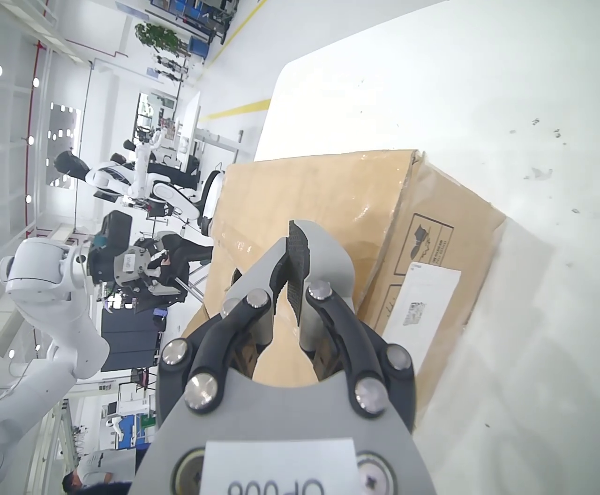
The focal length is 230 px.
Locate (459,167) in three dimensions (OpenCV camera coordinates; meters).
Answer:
(0.169, -0.072, 0.216)

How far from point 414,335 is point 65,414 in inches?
277.02

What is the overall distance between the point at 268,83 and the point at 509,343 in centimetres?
262.4

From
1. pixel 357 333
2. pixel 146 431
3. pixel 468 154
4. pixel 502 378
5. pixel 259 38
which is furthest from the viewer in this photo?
pixel 146 431

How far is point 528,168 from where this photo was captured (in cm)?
16.8

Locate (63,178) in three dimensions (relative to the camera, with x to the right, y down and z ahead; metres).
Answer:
(-5.481, -1.443, 5.138)

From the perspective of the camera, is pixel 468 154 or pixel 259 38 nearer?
pixel 468 154

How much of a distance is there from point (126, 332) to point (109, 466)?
6.650 feet

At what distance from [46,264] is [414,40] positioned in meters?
0.658

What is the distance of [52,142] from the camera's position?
16.453 feet

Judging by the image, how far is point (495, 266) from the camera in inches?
7.25

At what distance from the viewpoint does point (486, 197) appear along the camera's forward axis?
194 mm

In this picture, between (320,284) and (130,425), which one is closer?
(320,284)

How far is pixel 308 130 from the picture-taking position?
461mm

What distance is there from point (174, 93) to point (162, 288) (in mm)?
7341

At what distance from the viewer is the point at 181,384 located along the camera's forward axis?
2.45 inches

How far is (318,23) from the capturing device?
155.7cm

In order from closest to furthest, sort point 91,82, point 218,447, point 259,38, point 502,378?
point 218,447 → point 502,378 → point 259,38 → point 91,82

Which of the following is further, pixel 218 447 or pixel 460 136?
pixel 460 136

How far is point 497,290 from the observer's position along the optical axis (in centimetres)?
18.1

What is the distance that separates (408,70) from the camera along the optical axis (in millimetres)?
274

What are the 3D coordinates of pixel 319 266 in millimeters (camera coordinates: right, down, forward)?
(12, 12, 95)

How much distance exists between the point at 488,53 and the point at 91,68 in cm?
781.3
